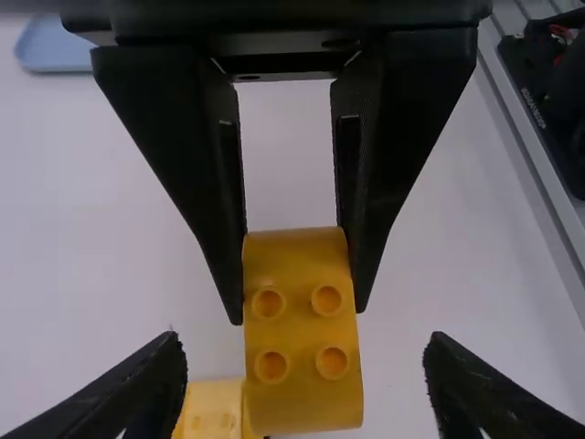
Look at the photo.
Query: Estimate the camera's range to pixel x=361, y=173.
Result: Pixel x=361, y=173 has a depth from the camera of 0.085 m.
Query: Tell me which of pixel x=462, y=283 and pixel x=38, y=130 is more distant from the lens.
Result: Between pixel x=462, y=283 and pixel x=38, y=130, the one lying at greater depth is pixel x=38, y=130.
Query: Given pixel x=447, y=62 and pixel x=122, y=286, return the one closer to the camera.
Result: Comparing how far pixel x=447, y=62 and pixel x=122, y=286 are from the camera, the nearer is pixel x=447, y=62.
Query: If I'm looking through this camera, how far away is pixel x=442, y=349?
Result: In this image, the depth of pixel x=442, y=349 is roughly 0.083 m.
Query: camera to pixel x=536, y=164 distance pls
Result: Measured from the camera, pixel x=536, y=164 is 0.330 m away.
